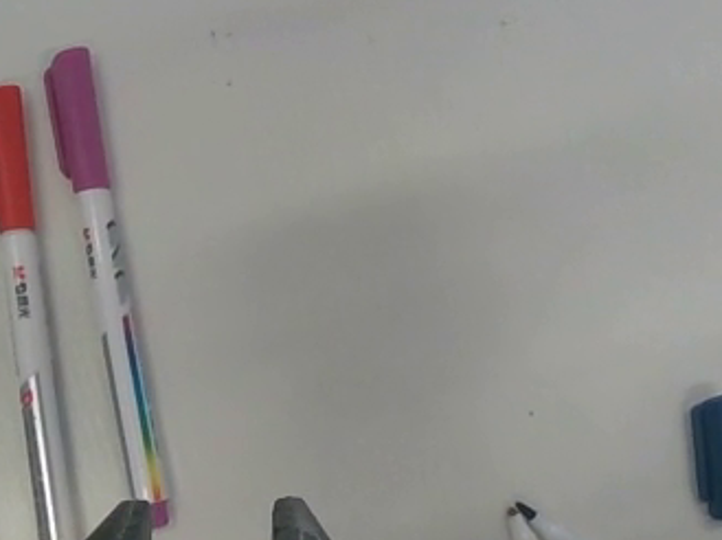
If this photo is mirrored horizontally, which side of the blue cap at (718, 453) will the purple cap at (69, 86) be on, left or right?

right

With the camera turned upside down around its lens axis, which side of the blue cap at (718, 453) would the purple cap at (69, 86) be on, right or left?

right

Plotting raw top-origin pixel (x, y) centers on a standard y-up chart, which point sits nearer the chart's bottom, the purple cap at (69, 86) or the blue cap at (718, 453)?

the purple cap

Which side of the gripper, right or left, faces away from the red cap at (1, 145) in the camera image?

right

